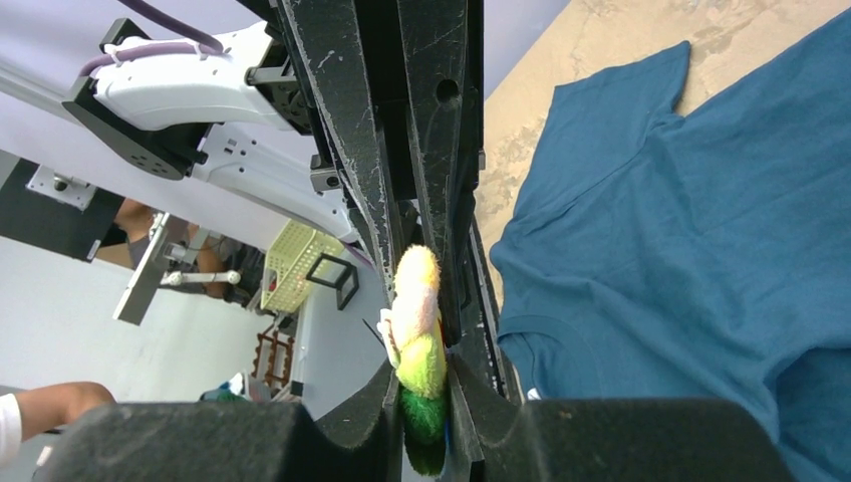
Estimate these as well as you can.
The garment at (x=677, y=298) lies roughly 26 centimeters from the fingertips.
